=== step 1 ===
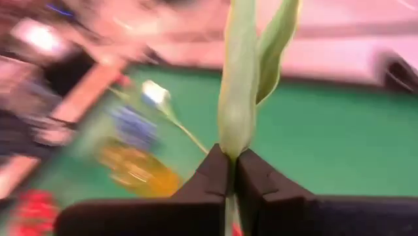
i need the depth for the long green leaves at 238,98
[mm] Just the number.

91

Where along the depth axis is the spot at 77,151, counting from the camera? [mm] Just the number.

602

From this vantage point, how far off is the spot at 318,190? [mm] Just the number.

285

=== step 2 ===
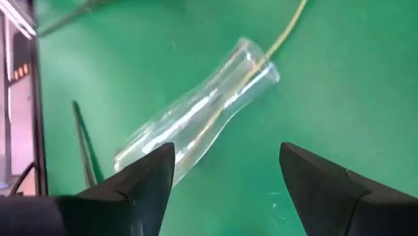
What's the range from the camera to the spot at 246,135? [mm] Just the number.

174

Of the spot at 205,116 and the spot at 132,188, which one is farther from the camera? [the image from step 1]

spot at 205,116

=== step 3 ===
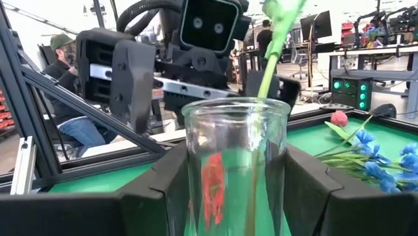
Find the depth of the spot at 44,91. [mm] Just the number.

384

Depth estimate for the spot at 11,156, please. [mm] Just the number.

2741

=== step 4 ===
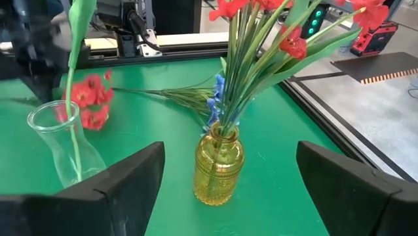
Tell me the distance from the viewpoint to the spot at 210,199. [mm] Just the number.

293

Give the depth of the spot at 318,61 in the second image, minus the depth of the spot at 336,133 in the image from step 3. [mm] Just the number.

-313

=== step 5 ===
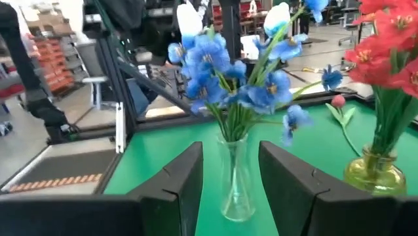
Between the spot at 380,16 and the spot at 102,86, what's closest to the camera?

spot at 380,16

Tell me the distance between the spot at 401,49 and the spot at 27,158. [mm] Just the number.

3046

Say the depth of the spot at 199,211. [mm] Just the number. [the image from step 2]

180

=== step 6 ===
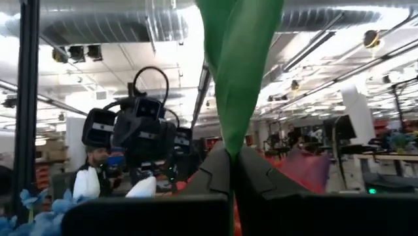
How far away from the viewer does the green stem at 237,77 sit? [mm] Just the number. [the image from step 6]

87

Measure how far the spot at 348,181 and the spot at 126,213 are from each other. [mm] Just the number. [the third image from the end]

75

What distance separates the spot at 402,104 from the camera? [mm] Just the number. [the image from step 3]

2711

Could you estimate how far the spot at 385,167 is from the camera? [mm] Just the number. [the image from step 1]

268

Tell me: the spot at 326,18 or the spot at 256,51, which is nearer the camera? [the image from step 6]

spot at 256,51

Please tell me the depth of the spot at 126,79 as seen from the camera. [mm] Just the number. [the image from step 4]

516

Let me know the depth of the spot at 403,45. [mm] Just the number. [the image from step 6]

3750

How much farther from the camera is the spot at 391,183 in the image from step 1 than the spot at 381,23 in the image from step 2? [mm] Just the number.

107

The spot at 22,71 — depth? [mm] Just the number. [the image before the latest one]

592

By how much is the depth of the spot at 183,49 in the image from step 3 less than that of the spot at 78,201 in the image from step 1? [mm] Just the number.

300

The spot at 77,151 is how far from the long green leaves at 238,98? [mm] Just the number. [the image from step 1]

651

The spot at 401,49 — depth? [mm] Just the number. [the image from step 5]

157

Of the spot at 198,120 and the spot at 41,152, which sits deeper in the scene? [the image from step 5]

spot at 41,152

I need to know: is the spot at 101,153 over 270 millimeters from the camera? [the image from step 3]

Yes

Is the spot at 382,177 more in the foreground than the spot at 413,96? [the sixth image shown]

Yes

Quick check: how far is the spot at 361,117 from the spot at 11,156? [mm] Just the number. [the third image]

3736

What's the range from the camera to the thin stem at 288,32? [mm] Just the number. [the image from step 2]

173

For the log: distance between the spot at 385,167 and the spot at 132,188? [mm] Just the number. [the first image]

343

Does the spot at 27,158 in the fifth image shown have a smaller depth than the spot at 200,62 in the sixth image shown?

Yes

